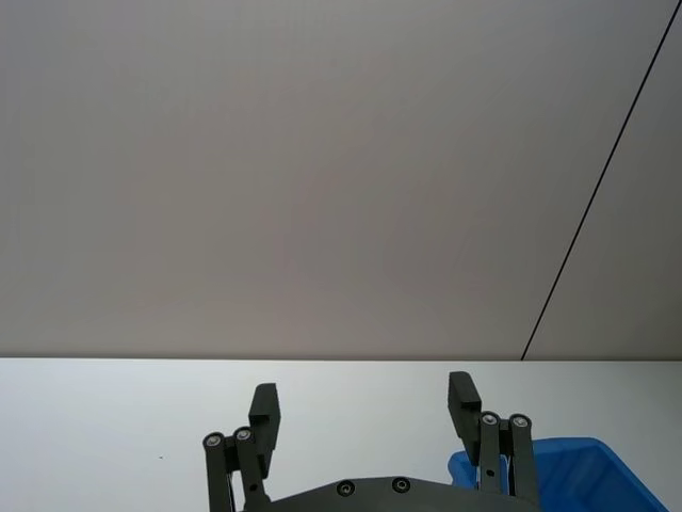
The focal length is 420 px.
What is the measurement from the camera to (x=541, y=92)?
0.471 metres

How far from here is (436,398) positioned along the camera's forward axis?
525mm

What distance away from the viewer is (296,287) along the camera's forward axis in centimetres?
50.3

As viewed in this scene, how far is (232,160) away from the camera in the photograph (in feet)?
1.399

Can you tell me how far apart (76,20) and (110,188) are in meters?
0.147

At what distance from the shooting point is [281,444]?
41.5cm

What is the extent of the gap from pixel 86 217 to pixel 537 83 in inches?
19.78

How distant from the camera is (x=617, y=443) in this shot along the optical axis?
20.48 inches

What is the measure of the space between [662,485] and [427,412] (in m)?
0.272

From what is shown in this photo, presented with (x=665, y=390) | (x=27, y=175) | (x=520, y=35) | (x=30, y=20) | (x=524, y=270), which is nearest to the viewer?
(x=30, y=20)

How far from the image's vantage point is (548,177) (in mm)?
519

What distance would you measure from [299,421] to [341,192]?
25.1cm

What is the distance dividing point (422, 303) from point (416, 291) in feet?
0.075

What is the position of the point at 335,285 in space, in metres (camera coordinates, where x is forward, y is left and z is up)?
(0.514, 0.010, -0.043)

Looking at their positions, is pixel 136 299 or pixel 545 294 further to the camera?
pixel 545 294

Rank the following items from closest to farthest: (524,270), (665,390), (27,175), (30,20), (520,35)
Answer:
(30,20), (27,175), (520,35), (524,270), (665,390)

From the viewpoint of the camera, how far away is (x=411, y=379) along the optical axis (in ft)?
1.795

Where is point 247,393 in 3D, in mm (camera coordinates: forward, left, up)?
(463, 105, -158)

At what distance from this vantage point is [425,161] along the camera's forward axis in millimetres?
475

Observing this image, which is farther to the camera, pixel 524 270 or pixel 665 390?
pixel 665 390

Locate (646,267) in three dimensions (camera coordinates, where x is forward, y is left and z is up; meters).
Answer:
(0.620, -0.452, -0.026)

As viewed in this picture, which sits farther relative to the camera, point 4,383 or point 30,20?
point 4,383

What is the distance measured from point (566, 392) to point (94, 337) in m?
0.622
